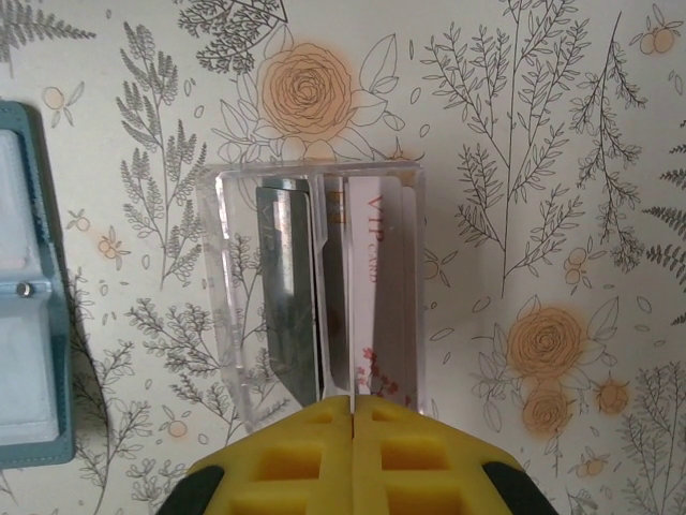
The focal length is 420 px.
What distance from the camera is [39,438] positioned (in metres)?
0.182

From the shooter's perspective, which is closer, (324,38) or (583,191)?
(324,38)

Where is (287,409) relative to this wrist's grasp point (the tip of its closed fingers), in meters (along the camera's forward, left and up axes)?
(0.119, 0.031, -0.042)

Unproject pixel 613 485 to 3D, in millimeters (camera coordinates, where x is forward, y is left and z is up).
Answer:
(246, -159, -136)

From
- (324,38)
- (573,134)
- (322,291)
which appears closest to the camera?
(322,291)

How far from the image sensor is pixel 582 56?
7.39 inches

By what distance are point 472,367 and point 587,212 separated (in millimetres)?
97

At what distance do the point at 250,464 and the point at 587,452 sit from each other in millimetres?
246

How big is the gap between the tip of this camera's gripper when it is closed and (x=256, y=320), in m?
0.115

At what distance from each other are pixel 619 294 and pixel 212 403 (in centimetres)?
21.6

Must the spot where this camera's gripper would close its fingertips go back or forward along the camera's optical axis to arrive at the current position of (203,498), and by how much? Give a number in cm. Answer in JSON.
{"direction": "back", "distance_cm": 3.8}

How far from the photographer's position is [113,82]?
171mm

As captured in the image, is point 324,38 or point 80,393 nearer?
point 324,38

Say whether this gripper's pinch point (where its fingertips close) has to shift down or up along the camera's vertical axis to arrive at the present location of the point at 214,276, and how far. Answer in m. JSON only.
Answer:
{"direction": "up", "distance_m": 0.027}

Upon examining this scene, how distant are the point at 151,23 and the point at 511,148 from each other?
0.539ft

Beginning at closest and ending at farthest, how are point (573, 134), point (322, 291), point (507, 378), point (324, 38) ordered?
point (322, 291), point (324, 38), point (573, 134), point (507, 378)

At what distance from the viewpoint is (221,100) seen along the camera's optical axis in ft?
0.580

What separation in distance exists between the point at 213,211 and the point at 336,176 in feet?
0.248

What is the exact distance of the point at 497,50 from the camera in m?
0.184

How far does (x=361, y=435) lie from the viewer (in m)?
0.072

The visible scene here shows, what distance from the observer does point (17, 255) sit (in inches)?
6.82

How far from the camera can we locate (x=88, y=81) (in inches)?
6.68

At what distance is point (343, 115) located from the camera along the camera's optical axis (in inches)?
7.21

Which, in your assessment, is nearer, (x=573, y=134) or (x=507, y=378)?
(x=573, y=134)

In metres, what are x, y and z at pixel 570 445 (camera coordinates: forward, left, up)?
(0.236, -0.128, -0.108)

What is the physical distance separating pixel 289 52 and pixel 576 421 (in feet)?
0.793

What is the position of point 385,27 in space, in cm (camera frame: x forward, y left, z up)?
(17.7, -1.7, 9.8)
